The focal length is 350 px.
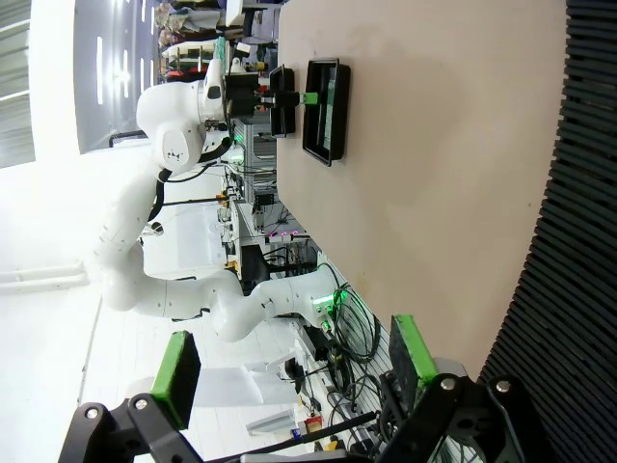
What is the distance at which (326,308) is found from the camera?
1.042 metres

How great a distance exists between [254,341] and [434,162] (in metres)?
3.460

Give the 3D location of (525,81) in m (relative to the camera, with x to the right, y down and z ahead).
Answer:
(0.186, -0.137, 0.239)

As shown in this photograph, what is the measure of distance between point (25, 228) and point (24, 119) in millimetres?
1387

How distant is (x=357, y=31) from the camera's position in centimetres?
49.3

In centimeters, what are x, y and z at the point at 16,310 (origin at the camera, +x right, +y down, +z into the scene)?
(-381.6, 90.5, 332.4)

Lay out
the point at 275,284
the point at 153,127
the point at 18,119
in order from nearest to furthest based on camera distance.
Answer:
1. the point at 153,127
2. the point at 275,284
3. the point at 18,119

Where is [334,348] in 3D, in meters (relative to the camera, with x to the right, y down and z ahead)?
(0.075, 0.341, 1.064)

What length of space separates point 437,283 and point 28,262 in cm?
508.1

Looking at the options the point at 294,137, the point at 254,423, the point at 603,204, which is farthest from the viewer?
the point at 254,423

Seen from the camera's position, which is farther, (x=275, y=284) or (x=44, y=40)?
(x=44, y=40)

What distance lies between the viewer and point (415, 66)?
382 mm

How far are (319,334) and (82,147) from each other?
3.869 m

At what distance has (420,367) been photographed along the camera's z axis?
4.08 inches

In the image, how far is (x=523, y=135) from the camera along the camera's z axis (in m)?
0.256

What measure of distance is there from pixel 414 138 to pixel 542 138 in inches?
7.45

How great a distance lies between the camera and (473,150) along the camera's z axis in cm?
31.9

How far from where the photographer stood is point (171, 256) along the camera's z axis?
2.786m

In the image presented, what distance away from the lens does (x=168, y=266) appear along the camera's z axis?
9.169 feet

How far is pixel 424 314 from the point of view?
431 mm

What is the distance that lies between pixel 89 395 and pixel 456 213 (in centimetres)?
350.0

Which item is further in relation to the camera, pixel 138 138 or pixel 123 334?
pixel 138 138

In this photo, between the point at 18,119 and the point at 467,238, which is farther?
the point at 18,119
